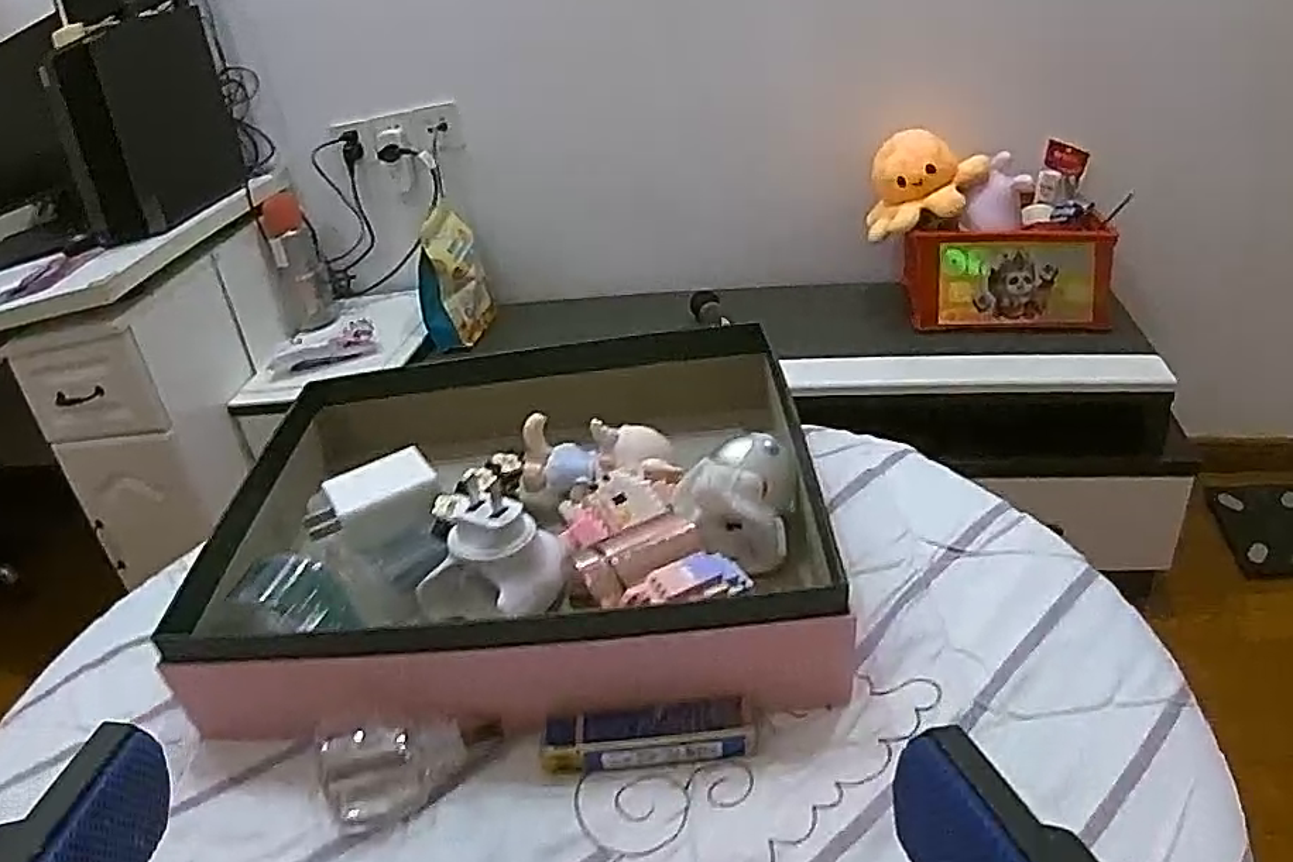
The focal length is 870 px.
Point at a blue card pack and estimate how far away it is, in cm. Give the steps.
Position in the image: (648, 742)
Endpoints: (541, 750), (751, 725)
Span in the image = √((751 - 541)² + (750 - 725)²) = 211 px
Physical span ≈ 7.7 cm
Depth = focal length · physical span / span in the image = 870 · 7.7 / 211 = 31.7 cm
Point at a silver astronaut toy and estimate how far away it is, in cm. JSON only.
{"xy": [743, 494], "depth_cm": 35.9}
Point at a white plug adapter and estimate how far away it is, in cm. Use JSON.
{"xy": [494, 555], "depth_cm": 35.6}
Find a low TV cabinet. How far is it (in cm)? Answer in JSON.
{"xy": [964, 367], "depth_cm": 107.4}
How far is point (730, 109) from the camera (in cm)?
128.2
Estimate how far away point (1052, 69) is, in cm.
108.1
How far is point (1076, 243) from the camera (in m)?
1.03
